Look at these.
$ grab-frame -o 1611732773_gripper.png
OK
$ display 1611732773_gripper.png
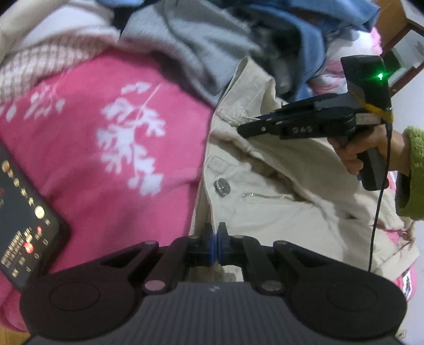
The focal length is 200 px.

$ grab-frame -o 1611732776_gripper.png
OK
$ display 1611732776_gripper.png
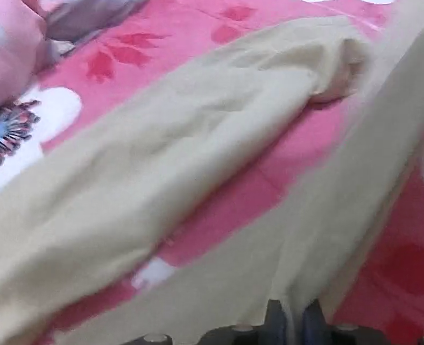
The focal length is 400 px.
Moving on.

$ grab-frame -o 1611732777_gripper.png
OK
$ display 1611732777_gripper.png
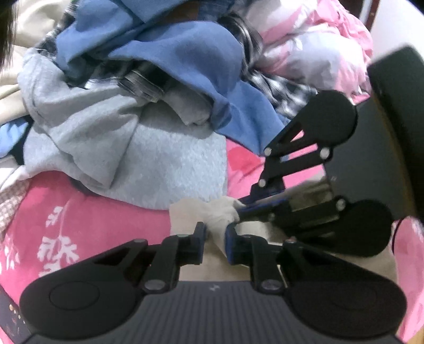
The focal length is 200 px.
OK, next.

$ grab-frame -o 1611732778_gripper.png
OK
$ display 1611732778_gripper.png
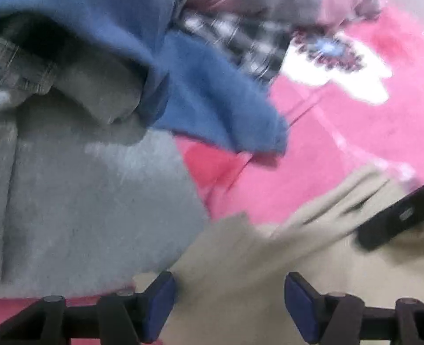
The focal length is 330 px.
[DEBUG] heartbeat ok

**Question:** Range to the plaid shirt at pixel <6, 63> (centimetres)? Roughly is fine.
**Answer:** Close to 18 cm.

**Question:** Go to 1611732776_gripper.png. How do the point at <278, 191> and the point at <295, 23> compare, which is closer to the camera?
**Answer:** The point at <278, 191>.

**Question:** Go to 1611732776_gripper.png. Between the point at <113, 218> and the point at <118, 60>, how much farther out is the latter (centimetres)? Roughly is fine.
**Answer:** It's 21 cm farther away.

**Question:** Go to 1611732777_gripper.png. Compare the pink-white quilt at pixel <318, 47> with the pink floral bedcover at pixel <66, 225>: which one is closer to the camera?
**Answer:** I'd say the pink floral bedcover.

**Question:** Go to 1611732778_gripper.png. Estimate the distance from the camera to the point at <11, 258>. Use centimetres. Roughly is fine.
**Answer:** Approximately 18 cm.

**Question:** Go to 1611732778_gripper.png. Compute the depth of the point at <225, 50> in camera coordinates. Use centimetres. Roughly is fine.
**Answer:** Estimated at 37 cm.

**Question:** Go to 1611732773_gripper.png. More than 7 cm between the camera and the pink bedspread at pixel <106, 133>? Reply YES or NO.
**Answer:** YES

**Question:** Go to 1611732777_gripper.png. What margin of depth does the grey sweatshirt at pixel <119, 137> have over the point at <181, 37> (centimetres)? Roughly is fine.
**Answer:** Approximately 4 cm.

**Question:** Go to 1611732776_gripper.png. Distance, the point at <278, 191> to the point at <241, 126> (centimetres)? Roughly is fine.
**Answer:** ~7 cm

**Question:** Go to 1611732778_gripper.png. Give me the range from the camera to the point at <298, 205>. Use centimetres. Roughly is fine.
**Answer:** I'd say 27 cm.

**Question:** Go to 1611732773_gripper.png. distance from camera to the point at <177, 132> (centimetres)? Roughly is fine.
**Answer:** The camera is 21 cm from the point at <177, 132>.

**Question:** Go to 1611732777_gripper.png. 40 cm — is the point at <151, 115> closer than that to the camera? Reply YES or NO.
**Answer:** YES

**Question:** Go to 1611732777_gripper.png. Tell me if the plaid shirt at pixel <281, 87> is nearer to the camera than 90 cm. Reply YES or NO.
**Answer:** YES

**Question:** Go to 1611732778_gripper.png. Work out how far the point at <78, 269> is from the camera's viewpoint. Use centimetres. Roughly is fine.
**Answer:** It's roughly 19 cm from the lens.

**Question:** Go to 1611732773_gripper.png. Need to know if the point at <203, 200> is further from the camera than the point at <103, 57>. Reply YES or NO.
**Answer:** NO

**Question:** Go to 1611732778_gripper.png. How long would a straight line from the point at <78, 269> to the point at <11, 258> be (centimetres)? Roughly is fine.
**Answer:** Roughly 5 cm.

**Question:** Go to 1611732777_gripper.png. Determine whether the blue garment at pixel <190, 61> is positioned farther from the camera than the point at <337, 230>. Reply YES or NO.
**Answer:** YES

